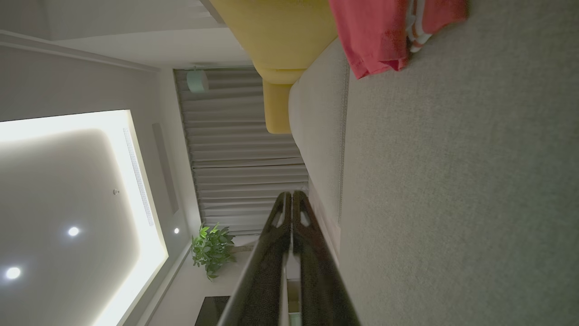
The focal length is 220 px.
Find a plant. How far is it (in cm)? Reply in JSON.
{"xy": [211, 245], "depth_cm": 337.5}
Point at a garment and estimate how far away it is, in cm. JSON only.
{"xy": [381, 49], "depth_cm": 15.0}
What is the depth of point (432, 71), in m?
0.156
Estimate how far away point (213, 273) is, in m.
3.385
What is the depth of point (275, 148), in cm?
382.0
